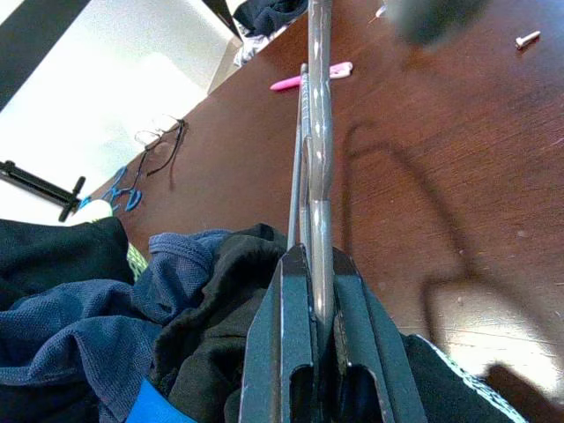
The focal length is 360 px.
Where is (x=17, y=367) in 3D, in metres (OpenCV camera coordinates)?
(-0.135, 0.081, 0.180)

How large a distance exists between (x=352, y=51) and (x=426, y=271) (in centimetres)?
25.4

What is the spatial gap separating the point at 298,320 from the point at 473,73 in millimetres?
238

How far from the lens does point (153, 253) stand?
0.788 ft

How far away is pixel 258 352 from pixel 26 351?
0.596 ft

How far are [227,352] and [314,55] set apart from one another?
0.139 metres

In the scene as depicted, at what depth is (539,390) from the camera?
0.139 m

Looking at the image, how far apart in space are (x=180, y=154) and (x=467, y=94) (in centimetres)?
46.1

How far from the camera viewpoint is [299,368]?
0.064 meters

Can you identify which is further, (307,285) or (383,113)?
(383,113)

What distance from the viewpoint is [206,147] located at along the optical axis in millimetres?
523

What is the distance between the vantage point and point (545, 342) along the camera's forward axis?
0.145 metres

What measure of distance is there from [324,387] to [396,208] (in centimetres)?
17.2

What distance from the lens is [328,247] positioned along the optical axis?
0.080m

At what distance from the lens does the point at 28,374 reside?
0.559 ft

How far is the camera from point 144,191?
622 millimetres

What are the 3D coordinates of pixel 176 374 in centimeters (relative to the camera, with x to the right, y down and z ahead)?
(-5.4, 8.6, 18.2)

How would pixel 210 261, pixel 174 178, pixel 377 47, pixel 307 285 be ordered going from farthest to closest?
1. pixel 174 178
2. pixel 377 47
3. pixel 210 261
4. pixel 307 285

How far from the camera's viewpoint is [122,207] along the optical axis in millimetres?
660

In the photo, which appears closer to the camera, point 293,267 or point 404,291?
point 293,267

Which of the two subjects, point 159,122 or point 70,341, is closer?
point 70,341

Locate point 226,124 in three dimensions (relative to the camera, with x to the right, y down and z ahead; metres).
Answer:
(-0.081, -0.119, 0.513)

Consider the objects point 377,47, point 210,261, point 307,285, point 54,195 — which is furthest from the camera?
point 54,195
